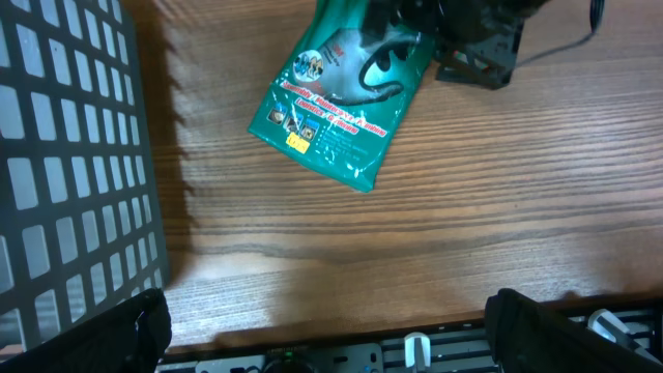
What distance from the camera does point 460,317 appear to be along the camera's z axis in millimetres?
377

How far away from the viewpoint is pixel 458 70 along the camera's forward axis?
274mm

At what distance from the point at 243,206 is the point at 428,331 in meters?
0.245

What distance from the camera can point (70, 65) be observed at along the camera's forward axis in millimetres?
216

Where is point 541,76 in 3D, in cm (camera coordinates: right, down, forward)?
(22.1, -11.8, 35.1)

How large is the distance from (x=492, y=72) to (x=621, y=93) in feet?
0.668

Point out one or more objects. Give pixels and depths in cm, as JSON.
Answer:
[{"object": "packet", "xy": [342, 98], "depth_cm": 33.4}]

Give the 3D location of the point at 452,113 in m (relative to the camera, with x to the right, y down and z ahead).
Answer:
(0.127, -0.078, 0.354)

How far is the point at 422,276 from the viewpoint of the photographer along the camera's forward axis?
1.220ft

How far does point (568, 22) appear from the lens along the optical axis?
0.346 m

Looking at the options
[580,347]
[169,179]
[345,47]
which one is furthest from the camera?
[169,179]

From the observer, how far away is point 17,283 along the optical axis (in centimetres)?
15.9

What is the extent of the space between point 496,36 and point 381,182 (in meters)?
0.170

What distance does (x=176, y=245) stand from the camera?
1.197ft

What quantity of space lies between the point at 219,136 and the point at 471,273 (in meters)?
0.313

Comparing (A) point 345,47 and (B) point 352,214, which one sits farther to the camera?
(B) point 352,214

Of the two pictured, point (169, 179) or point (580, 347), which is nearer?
point (580, 347)

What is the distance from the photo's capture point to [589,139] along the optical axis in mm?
358
